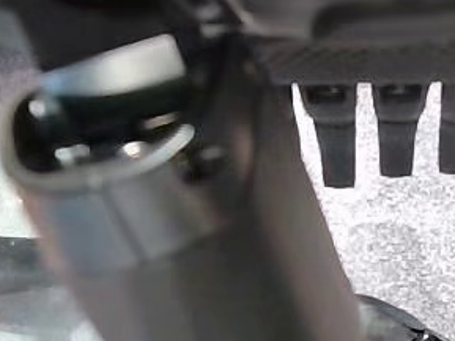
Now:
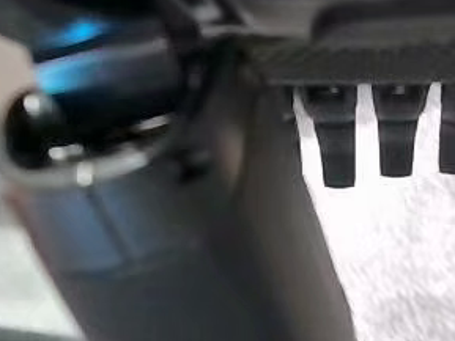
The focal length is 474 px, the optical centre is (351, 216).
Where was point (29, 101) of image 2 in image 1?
on the gripper
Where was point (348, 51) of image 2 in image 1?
on the gripper
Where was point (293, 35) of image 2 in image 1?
on the gripper
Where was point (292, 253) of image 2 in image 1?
on the gripper
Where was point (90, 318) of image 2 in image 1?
on the gripper
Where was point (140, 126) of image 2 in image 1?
on the gripper
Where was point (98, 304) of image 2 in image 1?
on the gripper
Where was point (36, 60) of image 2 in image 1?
on the gripper
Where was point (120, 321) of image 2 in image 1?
on the gripper
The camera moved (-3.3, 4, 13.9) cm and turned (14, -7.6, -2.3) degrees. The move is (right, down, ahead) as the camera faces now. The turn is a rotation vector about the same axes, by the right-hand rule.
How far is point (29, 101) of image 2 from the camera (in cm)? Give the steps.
Match in image 1: it moves with the camera, so can't triangulate
Estimated depth: about 6.1 cm
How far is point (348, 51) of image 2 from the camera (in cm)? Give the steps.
Match in image 1: it moves with the camera, so can't triangulate
Estimated depth: about 6.7 cm
